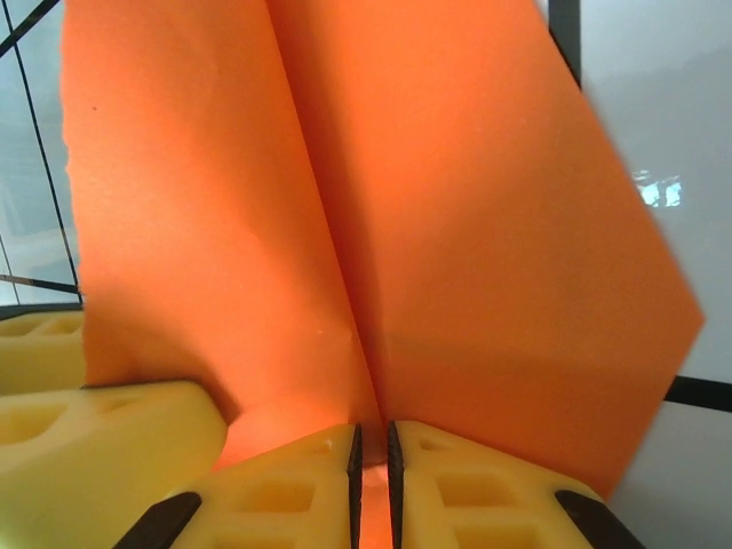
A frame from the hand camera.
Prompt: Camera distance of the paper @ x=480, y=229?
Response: 2.8 inches

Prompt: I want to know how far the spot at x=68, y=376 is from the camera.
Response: 4.2 inches

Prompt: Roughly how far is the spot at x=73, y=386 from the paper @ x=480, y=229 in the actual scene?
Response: 4.0 inches

